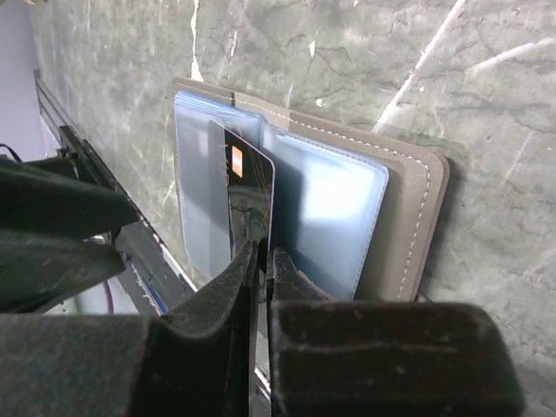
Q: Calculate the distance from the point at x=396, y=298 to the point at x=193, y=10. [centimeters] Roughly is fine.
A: 16 cm
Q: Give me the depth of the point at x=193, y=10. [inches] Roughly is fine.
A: 7 in
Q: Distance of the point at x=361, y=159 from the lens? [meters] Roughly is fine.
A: 0.11 m
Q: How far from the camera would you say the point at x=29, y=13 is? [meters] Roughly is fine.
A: 0.53 m
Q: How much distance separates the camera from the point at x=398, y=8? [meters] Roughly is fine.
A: 0.10 m
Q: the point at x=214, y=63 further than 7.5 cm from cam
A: yes
